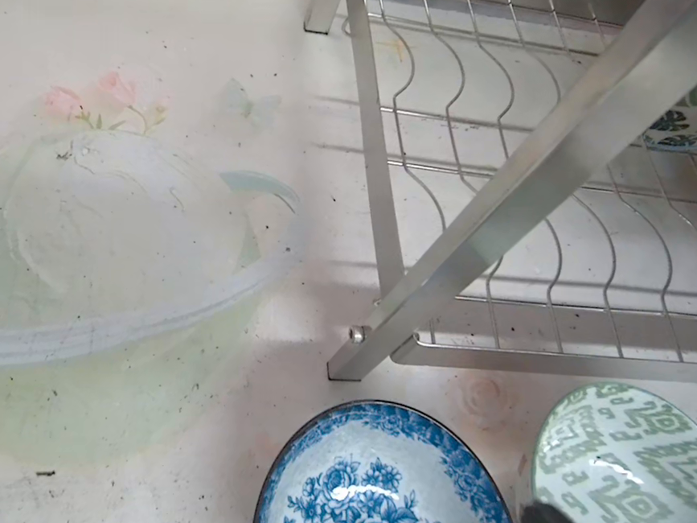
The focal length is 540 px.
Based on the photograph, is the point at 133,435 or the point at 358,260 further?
the point at 358,260

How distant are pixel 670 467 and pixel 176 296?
0.281 m

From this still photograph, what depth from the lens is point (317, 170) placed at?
37.7cm

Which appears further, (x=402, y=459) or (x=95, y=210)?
(x=95, y=210)

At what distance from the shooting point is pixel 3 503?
23.7 cm

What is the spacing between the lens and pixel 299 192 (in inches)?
14.34

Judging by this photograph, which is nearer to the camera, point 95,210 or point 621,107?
point 621,107

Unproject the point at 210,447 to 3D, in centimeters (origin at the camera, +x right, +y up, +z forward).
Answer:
(-7.4, -9.0, 28.0)

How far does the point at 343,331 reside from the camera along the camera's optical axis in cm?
33.3

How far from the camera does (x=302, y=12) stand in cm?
44.0

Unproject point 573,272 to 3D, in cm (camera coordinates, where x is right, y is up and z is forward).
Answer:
(15.1, -0.6, 40.9)

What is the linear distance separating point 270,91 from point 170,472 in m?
0.254

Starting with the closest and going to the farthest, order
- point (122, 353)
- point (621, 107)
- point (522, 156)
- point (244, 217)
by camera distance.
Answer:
point (621, 107), point (522, 156), point (122, 353), point (244, 217)

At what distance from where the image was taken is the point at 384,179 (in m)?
0.313

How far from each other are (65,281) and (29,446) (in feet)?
0.276

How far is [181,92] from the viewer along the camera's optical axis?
367 mm

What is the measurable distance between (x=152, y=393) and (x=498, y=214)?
0.654 ft

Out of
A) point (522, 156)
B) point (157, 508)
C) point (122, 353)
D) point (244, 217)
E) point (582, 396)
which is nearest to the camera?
point (522, 156)

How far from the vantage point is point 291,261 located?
341 millimetres

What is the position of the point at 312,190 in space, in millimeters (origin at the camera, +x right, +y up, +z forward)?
(-27, 46, 368)

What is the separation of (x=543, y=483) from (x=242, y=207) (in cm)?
22.7

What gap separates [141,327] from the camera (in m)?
0.292

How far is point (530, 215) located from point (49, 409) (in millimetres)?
239
